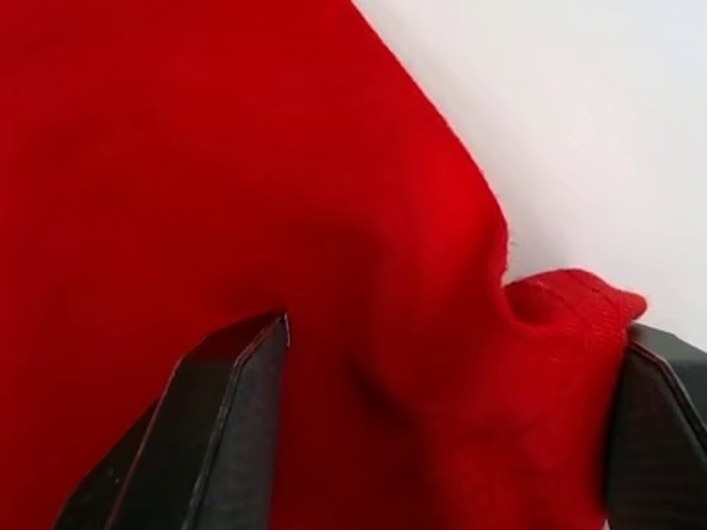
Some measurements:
[request] distance camera point (209, 424)
[reply] 7.0cm
[request] Camera distance of point (188, 377)?
[reply] 7.6cm
[request] Tell me: point (133, 472) or point (566, 239), which is nearer the camera?
[reply] point (133, 472)
